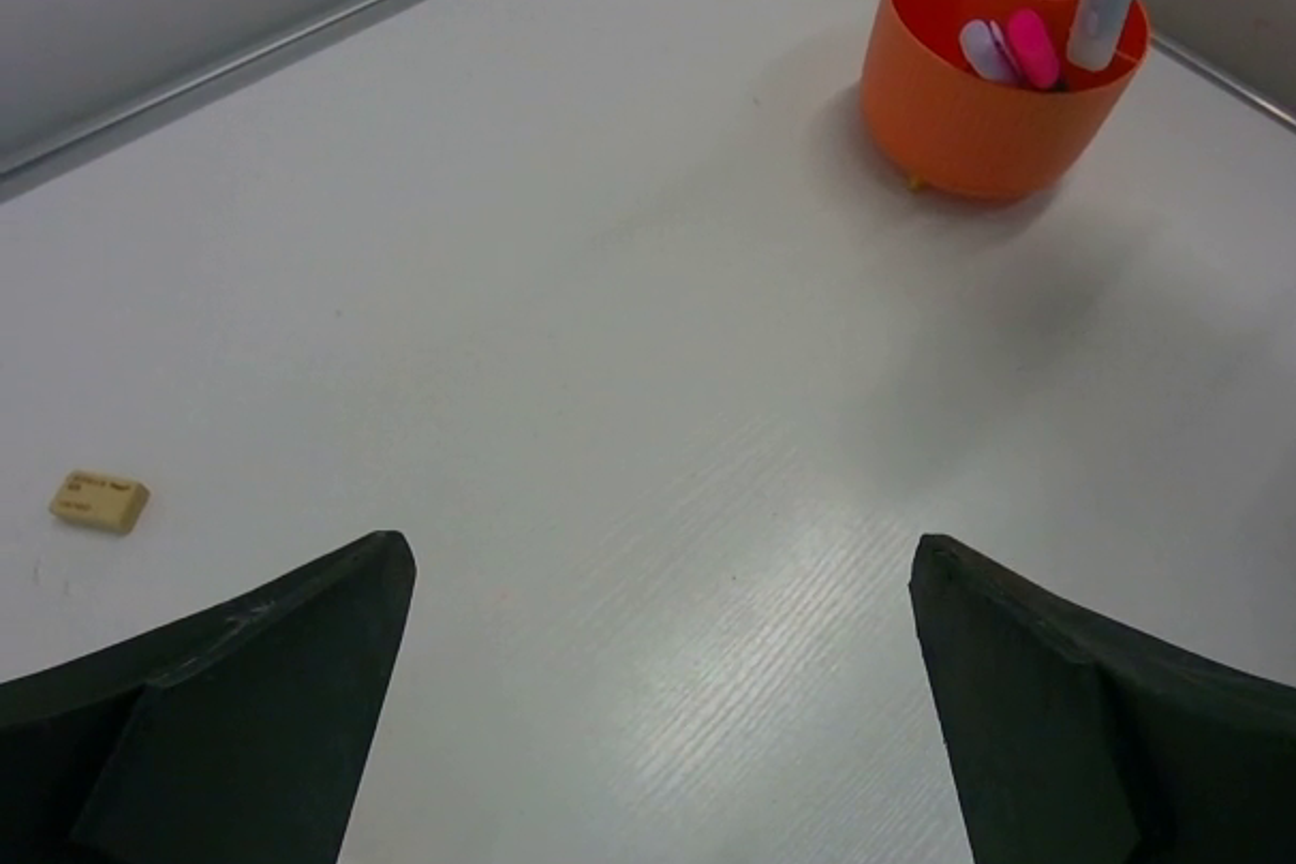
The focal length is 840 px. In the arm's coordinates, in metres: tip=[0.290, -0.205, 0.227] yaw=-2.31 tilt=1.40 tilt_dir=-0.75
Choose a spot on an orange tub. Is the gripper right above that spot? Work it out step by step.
Orange tub: at (967, 135)
Where the gripper would land: (641, 767)
Offset right in the picture ≈ 0.171 m
Offset up in the picture ≈ 0.322 m
Picture right, in the arm's axes = (cos(yaw), sin(yaw)) = (cos(-2.31), sin(-2.31)) = (-0.674, -0.739)
Picture up, in the arm's axes = (-sin(yaw), cos(yaw)) = (0.739, -0.674)
Move = offset right × picture right + offset up × picture up = 0.171 × (-0.674, -0.739) + 0.322 × (0.739, -0.674) = (0.123, -0.343) m
Goal = tip + move = (0.290, -0.205) + (0.123, -0.343) = (0.413, -0.548) m
Distance to move = √(0.123² + (-0.343)²) = 0.364 m
Lined up (within 0.02 m)? 0.364 ≥ 0.02, so no
